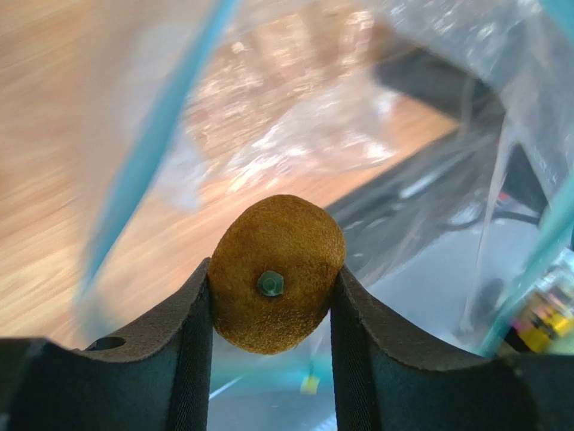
The light blue zipper at [149, 157] is at a depth of 21.5 cm.
In this photo, of pixel [231, 137] and pixel [562, 181], the more distant one is pixel [562, 181].
The distance separating the light blue zipper at [149, 157] and pixel [290, 138] is roughly 9.5 cm.
